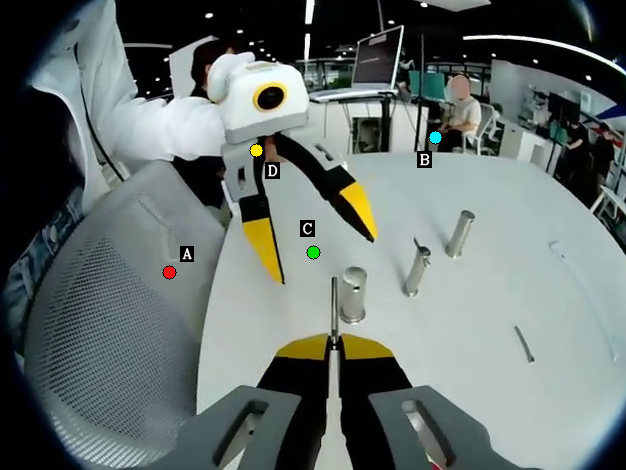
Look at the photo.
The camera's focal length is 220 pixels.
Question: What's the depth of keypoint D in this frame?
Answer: 17.5 cm

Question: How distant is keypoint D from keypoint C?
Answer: 15.1 cm

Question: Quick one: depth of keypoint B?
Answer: 188.6 cm

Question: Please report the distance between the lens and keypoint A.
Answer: 23.4 cm

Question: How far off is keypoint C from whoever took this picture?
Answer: 28.0 cm

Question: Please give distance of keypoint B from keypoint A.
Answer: 246.8 cm

